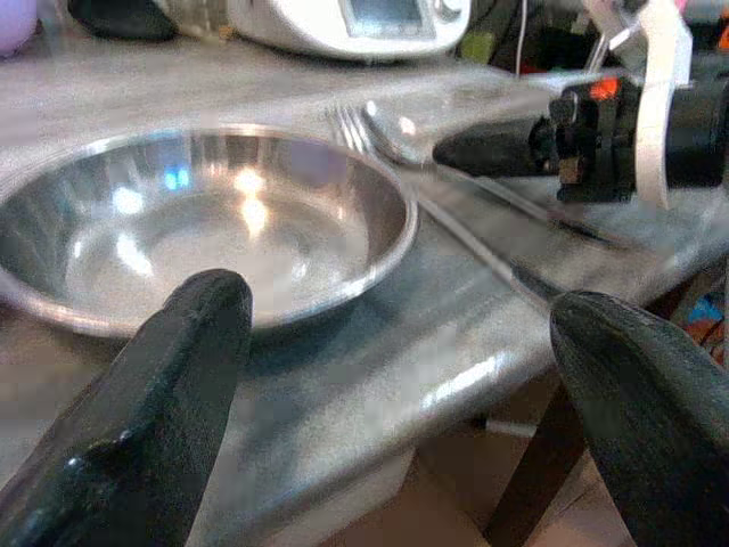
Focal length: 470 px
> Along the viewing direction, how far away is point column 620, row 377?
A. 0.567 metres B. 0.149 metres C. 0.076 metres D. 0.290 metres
C. 0.076 metres
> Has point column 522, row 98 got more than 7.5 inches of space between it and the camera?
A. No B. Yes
B. Yes
